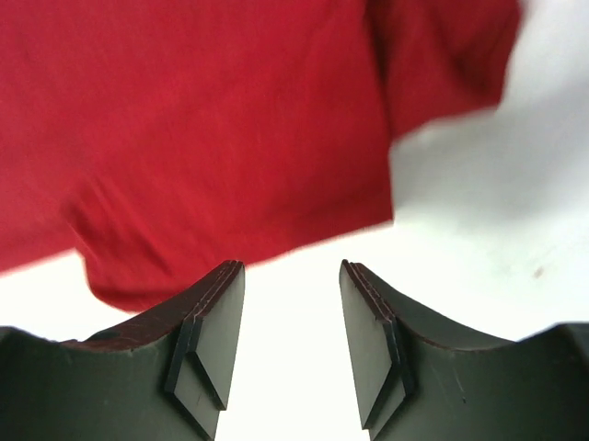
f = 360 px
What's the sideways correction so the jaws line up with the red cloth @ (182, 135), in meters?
left by 0.055 m
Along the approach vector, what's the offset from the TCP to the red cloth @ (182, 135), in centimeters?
around 7.3 cm
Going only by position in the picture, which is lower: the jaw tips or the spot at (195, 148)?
the jaw tips
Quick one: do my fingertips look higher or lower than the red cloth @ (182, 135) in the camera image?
lower
